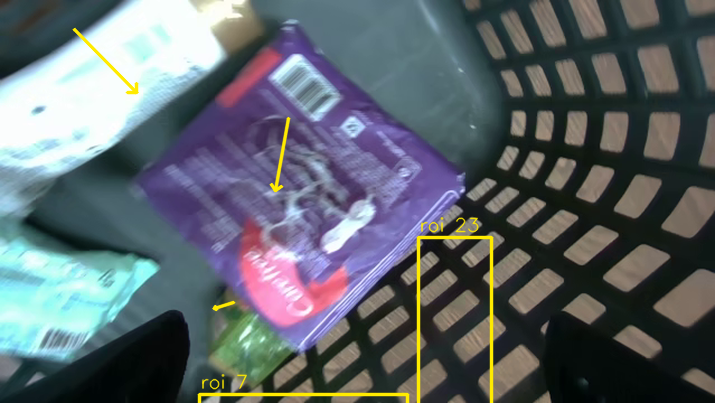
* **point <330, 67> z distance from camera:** 18.3 cm.
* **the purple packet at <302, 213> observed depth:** 17.4 cm.
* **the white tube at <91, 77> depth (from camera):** 17.1 cm.
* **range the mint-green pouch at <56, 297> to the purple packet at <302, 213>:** 15.9 cm.
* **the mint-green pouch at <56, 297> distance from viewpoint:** 20.8 cm.
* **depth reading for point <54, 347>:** 21.7 cm.
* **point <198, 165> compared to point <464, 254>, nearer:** Point <198, 165>.
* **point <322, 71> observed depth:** 18.1 cm.
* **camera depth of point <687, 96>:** 15.1 cm.
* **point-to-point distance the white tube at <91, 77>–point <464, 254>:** 21.8 cm.
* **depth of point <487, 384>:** 15.9 cm.
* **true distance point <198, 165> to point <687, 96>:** 22.2 cm.
